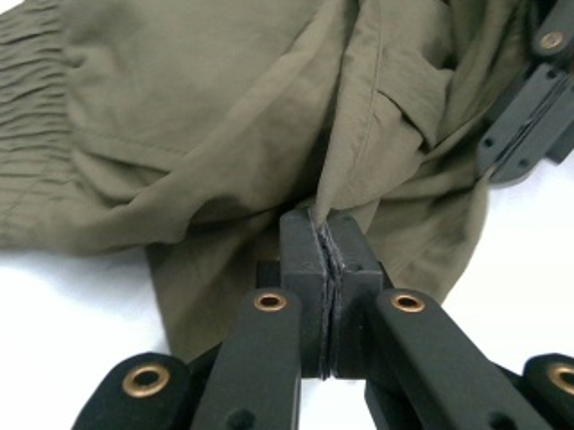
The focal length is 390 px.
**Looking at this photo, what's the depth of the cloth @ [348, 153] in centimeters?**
10.1 centimetres.

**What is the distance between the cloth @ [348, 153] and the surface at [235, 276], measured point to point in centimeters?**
Estimated: 6.2 centimetres.

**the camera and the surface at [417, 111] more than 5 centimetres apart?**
Yep.

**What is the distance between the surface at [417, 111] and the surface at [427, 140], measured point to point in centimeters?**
Just about 1.1 centimetres.

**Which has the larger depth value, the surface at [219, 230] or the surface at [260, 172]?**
the surface at [219, 230]

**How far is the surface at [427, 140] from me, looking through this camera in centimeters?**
Somewhere near 12.4 centimetres.

